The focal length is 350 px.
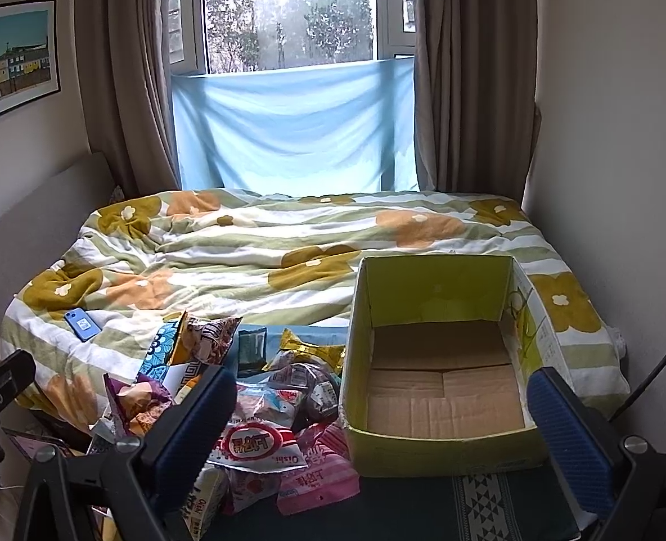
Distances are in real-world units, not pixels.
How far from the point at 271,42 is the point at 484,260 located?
4.760ft

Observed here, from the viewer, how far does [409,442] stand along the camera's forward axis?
28.1 centimetres

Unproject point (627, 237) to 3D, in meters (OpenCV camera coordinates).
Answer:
(0.822, -0.098, 0.709)

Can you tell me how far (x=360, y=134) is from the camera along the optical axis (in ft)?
5.06

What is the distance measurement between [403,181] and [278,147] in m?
0.65

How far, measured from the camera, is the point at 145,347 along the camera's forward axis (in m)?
0.83

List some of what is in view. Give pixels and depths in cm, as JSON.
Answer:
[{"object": "box", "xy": [440, 372], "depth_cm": 47.0}, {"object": "packets", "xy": [265, 428], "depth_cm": 33.0}]

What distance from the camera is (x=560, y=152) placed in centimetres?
105.7

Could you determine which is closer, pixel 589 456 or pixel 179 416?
pixel 589 456

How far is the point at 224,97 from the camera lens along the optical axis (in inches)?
57.74

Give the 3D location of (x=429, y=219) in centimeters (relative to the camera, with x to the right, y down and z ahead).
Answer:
(32.5, -17.6, 113.3)

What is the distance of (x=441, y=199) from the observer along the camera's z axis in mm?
1362

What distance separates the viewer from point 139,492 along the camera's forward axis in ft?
0.17

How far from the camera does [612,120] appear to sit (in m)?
0.70

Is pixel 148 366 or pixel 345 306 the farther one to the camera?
pixel 345 306

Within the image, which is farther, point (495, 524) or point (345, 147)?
point (345, 147)

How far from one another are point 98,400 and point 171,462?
91.4 centimetres

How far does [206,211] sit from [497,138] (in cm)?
131.7
